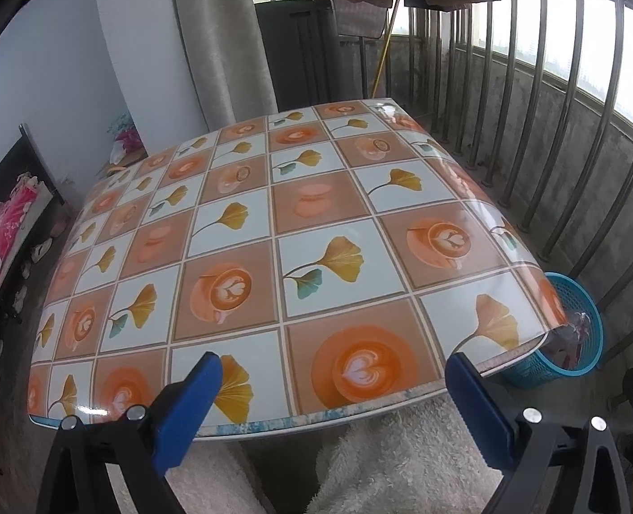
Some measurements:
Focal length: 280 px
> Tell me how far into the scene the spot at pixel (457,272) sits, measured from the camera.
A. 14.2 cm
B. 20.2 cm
B
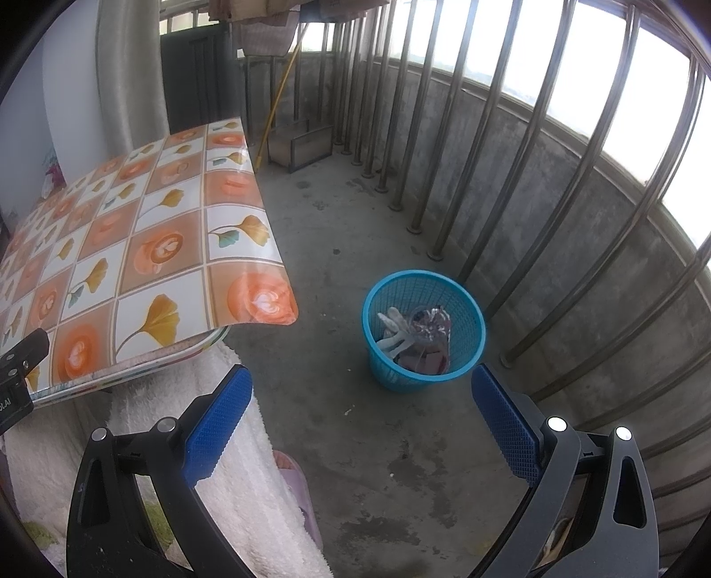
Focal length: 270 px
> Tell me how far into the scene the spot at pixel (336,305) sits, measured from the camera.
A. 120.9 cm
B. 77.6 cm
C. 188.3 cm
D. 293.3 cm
B
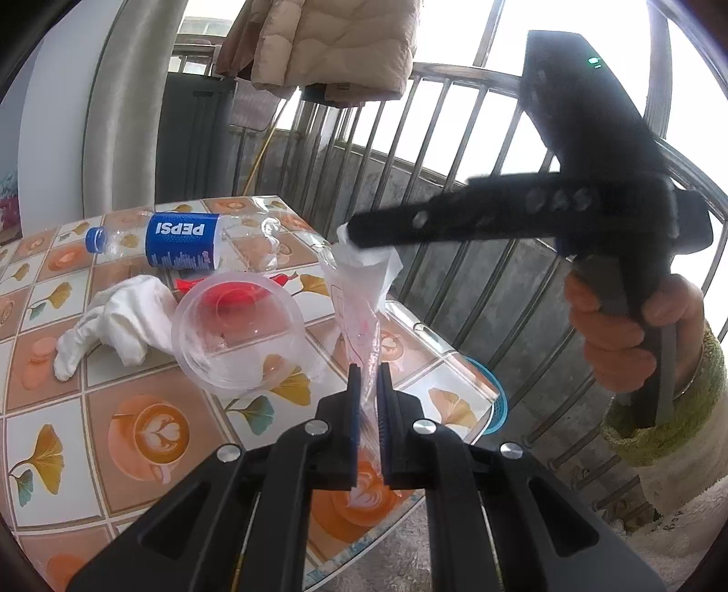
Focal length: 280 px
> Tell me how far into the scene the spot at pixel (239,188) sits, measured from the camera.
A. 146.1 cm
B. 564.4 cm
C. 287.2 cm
A
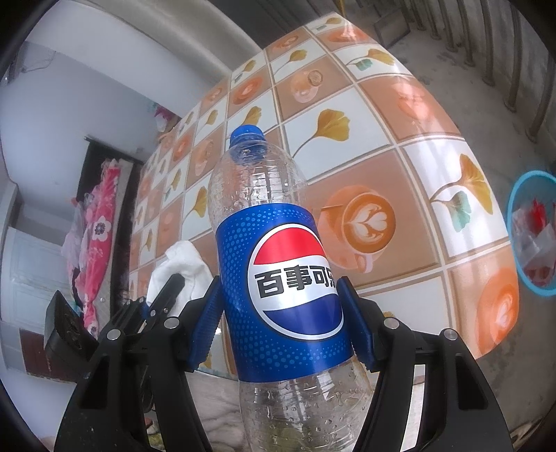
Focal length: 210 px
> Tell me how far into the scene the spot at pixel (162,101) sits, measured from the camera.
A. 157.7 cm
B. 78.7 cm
B
